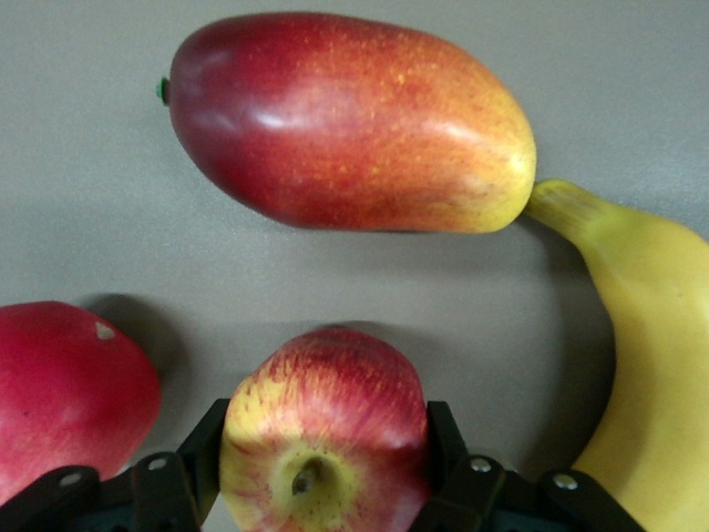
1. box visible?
no
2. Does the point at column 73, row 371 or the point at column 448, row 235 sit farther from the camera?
point at column 448, row 235
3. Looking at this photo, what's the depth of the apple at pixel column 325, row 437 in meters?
0.122
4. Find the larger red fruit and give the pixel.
column 60, row 398
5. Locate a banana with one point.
column 653, row 366
